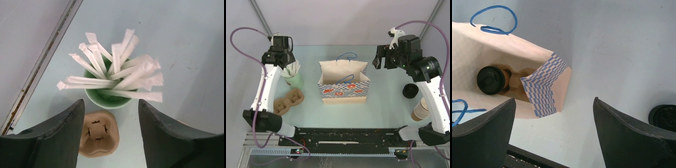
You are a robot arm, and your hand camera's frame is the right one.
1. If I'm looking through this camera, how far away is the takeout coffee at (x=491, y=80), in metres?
About 0.435 metres
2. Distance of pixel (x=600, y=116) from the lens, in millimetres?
About 125 millimetres
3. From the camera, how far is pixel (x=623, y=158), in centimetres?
About 8.6 centimetres
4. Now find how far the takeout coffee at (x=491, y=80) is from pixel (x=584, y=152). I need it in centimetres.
About 36.9 centimetres
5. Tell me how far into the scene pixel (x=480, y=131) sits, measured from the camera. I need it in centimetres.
About 7.6 centimetres
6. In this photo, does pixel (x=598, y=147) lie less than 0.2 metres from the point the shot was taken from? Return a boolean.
False
